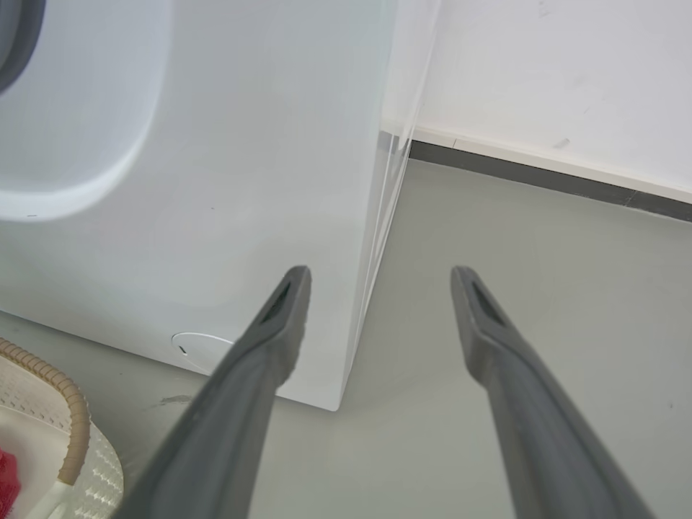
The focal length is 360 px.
Is pixel column 447, row 232 at a shallower depth than the white washing machine at column 240, row 180?
No

How far from the camera would you say pixel column 611, row 235 is?
0.68m

When you look at this photo, can you tell me which of the two, pixel column 365, row 88 or pixel column 98, row 74, is positioned farther away from the camera that took it?
Pixel column 98, row 74

Could you estimate how far pixel column 225, row 156 is from the camera?
0.17m

Compare the depth of pixel column 29, row 42 and pixel column 599, row 352; which is closer to the camera?
Pixel column 29, row 42

